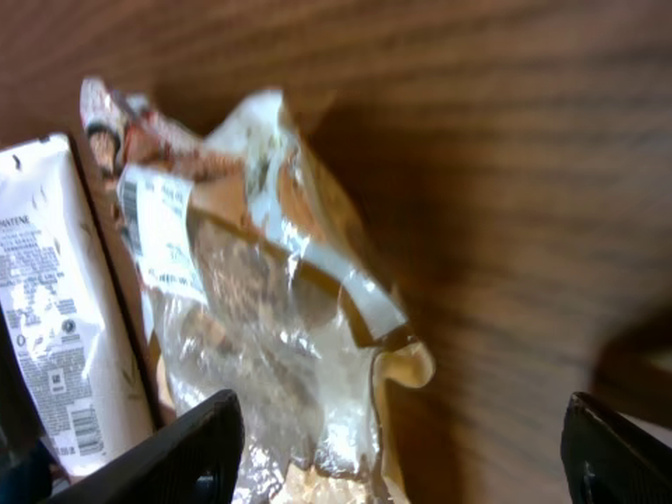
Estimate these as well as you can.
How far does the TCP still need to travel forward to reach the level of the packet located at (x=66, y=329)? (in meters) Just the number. 0.140
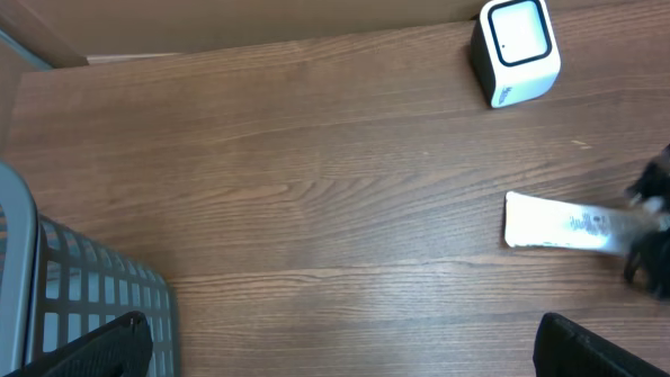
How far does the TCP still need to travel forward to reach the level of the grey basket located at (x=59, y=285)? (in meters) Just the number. 0.144
